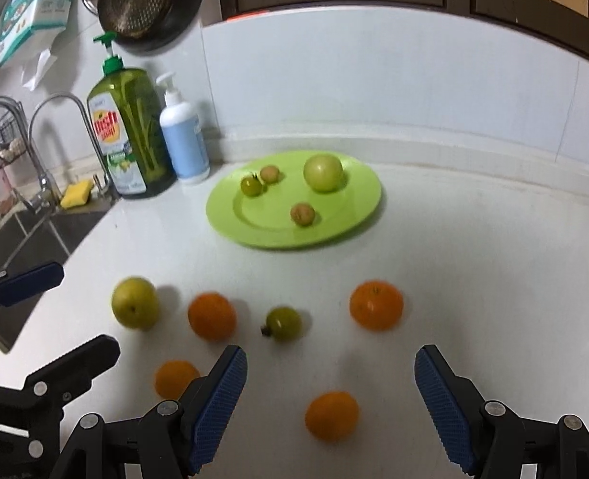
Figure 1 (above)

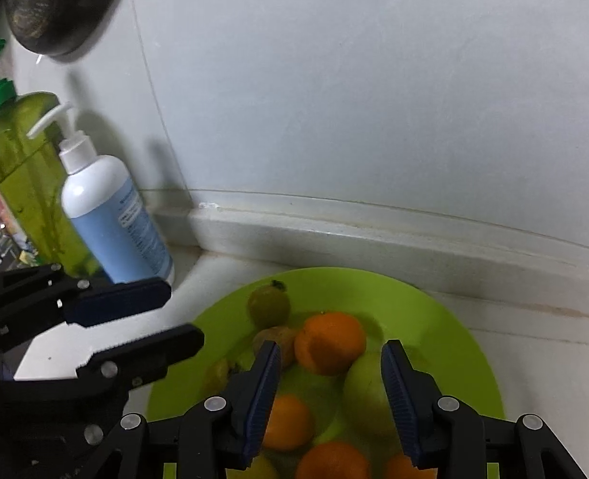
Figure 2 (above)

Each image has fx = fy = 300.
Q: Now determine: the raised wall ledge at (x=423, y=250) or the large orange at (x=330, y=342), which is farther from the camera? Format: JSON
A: {"value": "raised wall ledge"}
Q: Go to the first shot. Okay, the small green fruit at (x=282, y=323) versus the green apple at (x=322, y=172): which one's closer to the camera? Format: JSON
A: {"value": "small green fruit"}
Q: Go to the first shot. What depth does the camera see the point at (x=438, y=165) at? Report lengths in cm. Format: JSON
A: {"value_cm": 41}
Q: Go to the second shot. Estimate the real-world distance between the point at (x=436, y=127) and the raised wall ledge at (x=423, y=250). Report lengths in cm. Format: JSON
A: {"value_cm": 9}
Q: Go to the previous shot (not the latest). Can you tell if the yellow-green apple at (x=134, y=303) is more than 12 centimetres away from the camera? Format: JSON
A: {"value": true}
